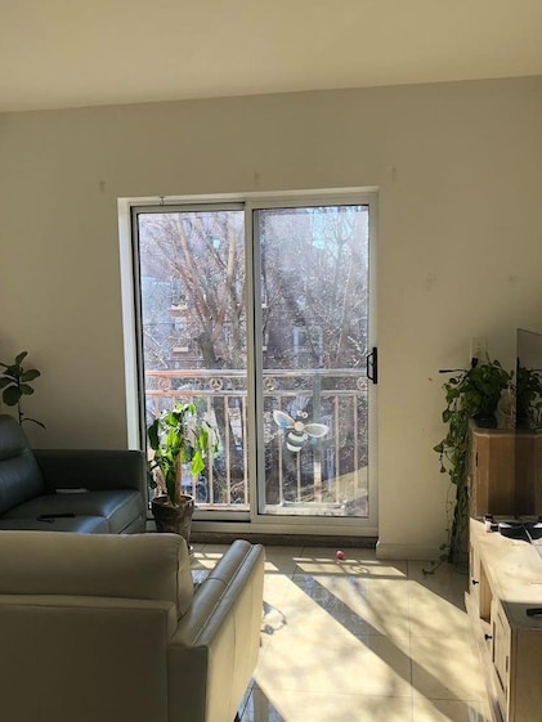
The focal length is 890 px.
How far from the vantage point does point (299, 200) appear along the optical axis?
17.4ft

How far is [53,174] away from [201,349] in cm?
136

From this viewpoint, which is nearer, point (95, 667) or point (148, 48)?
point (95, 667)

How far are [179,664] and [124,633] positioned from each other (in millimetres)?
156

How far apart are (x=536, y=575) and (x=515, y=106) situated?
2.75 m

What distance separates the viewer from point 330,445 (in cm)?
539

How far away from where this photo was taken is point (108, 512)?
14.3ft

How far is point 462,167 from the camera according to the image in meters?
4.97

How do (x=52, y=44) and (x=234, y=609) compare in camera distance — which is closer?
(x=234, y=609)

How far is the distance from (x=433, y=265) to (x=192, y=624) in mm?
3223

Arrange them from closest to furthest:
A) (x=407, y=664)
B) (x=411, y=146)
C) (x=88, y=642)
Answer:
(x=88, y=642) → (x=407, y=664) → (x=411, y=146)

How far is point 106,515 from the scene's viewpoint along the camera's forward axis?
4.30 m

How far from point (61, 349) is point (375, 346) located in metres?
1.90

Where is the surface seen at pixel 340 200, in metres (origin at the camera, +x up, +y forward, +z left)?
(0.93, 5.27, -0.40)

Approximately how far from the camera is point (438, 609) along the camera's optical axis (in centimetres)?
421

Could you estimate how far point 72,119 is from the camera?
5.30m

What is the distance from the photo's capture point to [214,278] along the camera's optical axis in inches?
215

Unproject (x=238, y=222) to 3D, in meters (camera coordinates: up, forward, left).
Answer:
(0.83, 5.42, 0.20)

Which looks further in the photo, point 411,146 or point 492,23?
point 411,146

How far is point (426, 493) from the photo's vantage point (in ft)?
16.7

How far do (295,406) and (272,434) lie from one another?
229 millimetres

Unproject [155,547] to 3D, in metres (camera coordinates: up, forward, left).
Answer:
(-0.47, 2.22, 0.29)

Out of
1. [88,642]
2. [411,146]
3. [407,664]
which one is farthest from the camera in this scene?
[411,146]
